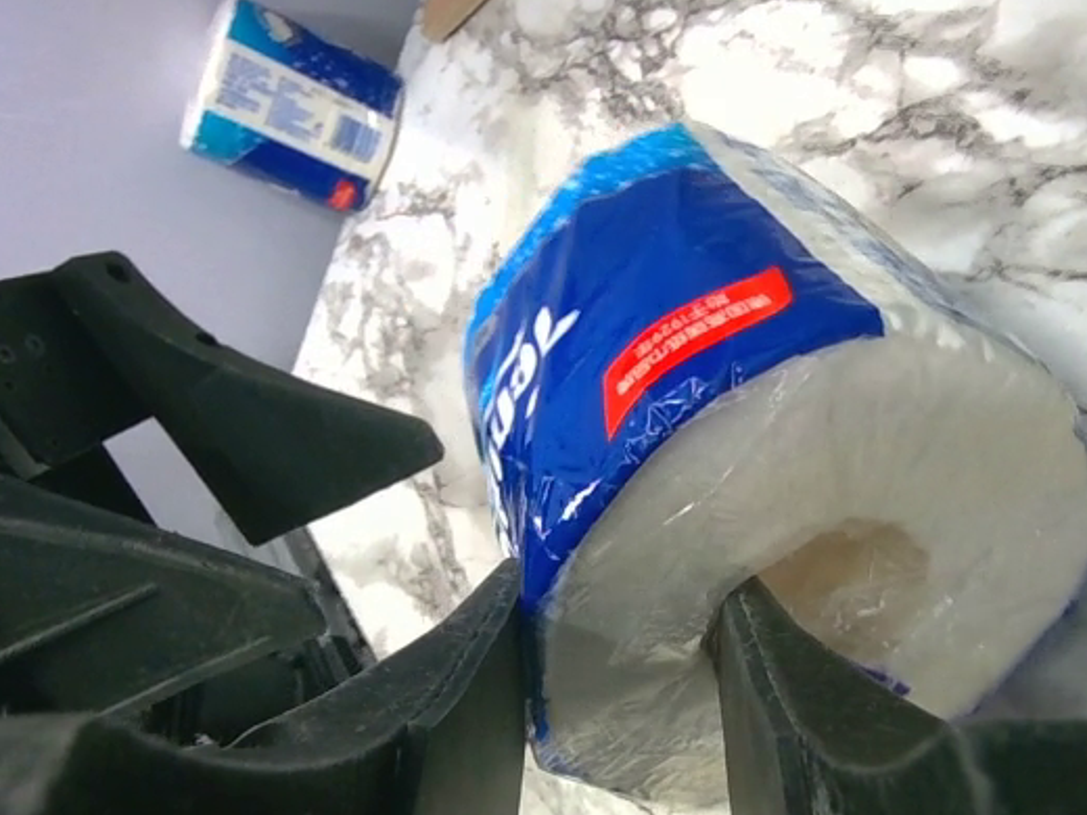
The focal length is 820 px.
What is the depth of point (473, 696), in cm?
9.0
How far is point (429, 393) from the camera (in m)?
0.441
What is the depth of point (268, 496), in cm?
25.5
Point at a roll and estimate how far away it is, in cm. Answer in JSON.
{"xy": [289, 109], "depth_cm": 51.1}
